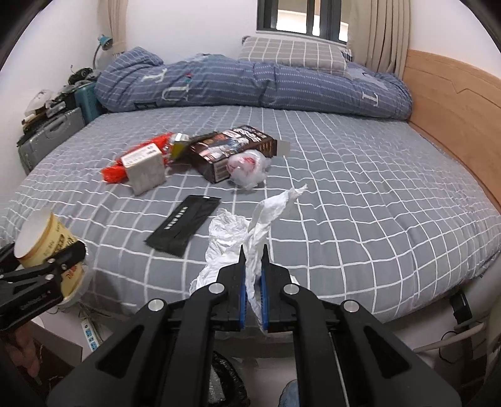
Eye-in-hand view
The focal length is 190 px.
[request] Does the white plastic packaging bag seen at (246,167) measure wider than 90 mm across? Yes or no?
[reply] no
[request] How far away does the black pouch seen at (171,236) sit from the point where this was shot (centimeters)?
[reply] 22.2 cm, roughly.
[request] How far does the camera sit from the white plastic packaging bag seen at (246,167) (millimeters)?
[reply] 293 mm or so.
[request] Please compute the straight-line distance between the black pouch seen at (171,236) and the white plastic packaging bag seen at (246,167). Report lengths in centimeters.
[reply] I'd say 15.0 cm.
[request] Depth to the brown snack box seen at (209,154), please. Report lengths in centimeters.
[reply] 31.6 cm from the camera.
